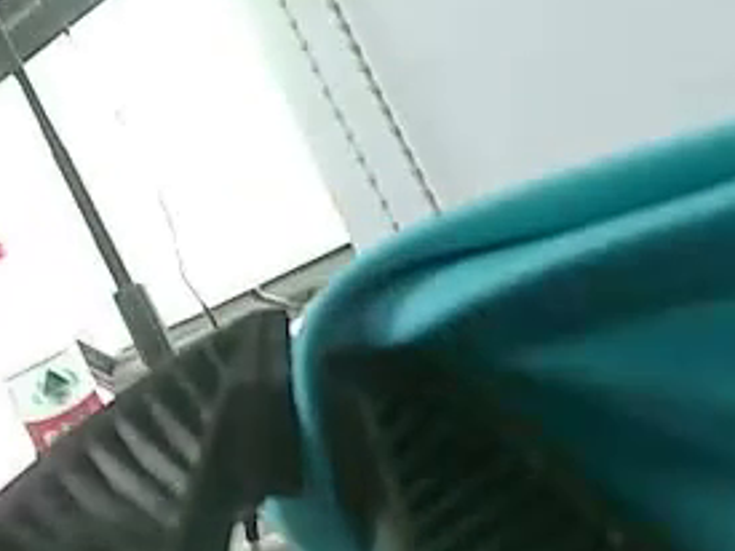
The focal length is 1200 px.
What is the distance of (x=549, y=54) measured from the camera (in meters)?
0.714

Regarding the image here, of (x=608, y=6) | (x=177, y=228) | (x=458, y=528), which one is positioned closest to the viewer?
(x=458, y=528)

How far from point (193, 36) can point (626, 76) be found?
2.454 ft

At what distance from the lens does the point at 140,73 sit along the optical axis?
1.395 meters

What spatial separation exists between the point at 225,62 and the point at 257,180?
0.451ft

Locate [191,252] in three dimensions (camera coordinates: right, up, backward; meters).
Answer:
(-0.210, 0.027, -1.438)

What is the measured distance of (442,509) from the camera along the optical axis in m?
0.104

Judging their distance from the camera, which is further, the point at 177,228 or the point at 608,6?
the point at 177,228

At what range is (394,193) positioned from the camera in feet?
2.601

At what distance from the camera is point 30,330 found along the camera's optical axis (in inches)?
64.51

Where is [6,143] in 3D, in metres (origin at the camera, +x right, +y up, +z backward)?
(-0.474, 0.174, -1.575)

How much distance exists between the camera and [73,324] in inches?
62.90

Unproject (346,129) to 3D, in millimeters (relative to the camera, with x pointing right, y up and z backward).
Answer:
(-14, 97, -798)

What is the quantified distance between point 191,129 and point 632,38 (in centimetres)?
78.6

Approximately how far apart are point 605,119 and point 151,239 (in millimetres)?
852

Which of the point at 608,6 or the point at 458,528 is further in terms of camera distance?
the point at 608,6

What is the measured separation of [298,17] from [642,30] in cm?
23.4

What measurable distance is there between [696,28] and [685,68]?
0.024 metres

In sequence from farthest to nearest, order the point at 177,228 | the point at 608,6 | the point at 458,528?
the point at 177,228
the point at 608,6
the point at 458,528

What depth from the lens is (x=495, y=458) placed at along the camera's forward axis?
0.110 meters

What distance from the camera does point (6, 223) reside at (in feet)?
5.325

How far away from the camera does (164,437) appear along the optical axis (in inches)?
4.43

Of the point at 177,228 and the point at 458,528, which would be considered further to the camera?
the point at 177,228
